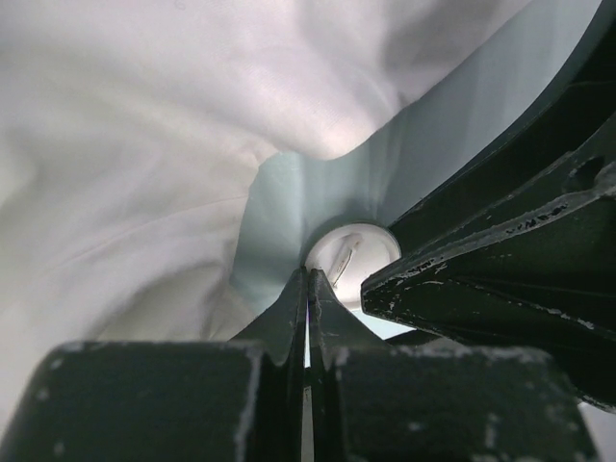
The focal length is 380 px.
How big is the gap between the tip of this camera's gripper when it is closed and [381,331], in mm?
51

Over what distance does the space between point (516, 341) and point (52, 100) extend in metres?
0.135

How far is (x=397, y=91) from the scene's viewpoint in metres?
0.120

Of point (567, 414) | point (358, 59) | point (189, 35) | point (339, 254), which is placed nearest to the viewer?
point (567, 414)

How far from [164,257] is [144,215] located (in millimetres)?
13

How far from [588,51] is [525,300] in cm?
7.4

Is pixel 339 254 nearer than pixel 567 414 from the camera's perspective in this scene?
No

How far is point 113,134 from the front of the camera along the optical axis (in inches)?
3.72

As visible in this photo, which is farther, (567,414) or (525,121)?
(525,121)

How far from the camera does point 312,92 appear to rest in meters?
0.098

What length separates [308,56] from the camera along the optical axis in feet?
0.334

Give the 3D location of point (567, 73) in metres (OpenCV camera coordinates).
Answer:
(0.077, -0.048, 0.112)

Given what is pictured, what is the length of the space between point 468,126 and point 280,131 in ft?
0.300

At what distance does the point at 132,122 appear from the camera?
0.312ft

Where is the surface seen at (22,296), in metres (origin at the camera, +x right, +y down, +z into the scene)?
(-0.077, 0.017, 0.099)

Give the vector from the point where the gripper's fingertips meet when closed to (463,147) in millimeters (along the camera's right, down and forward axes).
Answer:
(65, -54, 7)

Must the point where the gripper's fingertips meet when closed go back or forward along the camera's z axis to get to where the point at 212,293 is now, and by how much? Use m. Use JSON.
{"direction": "back", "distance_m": 0.034}

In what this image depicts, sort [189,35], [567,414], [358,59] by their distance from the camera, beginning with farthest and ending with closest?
[358,59]
[189,35]
[567,414]

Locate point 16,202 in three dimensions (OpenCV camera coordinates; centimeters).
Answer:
(-7.4, -0.8, 9.3)

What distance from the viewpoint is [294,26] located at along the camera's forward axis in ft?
0.331

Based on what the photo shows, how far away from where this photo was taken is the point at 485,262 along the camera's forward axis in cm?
10.0

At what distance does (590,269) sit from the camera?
0.287ft

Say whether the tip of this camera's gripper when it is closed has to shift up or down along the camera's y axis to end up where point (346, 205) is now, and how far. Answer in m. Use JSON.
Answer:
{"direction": "up", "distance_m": 0.028}

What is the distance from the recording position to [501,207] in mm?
96

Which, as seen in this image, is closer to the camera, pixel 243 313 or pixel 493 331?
pixel 493 331

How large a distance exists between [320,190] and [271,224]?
0.022 m

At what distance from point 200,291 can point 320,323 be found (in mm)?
41
